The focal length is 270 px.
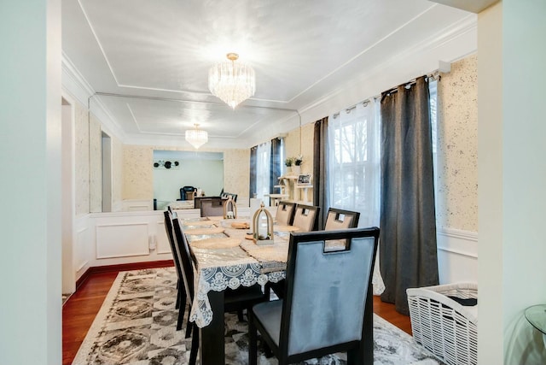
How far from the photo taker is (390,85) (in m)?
2.79

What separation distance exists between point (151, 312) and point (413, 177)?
2714 mm

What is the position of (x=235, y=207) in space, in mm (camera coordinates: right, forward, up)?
(-470, 3365, -307)

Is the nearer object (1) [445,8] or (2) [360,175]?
(1) [445,8]

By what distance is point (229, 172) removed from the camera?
555cm

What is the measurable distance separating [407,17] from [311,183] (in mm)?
2494

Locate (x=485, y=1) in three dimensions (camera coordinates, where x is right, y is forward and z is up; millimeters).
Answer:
(895, 1143, 761)

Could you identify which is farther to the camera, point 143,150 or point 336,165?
point 143,150

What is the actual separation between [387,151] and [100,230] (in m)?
3.86

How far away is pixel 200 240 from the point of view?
214 cm

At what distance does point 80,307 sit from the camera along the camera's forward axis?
267 cm

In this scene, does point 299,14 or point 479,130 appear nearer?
point 479,130

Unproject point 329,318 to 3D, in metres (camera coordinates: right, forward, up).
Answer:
(0.27, 1.31, -0.65)

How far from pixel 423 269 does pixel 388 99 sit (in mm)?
1664

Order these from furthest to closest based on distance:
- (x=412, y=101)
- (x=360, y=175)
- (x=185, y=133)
(x=185, y=133) → (x=360, y=175) → (x=412, y=101)

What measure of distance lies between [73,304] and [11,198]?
2.67 meters

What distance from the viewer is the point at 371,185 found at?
3.04 meters

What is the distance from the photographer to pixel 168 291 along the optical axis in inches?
118

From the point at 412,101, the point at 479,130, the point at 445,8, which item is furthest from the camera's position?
the point at 412,101

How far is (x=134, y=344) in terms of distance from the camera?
1994 millimetres

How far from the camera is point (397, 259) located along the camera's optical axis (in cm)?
257

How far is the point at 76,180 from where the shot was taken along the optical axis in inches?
124

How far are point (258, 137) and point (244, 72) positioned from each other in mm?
3342
